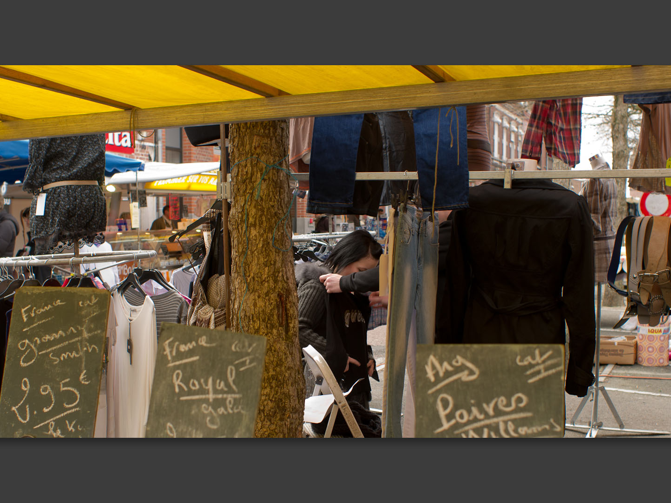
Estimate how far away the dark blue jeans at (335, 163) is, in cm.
224.2
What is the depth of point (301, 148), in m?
3.176
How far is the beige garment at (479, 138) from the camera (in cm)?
288.3
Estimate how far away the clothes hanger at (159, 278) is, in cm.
343.6
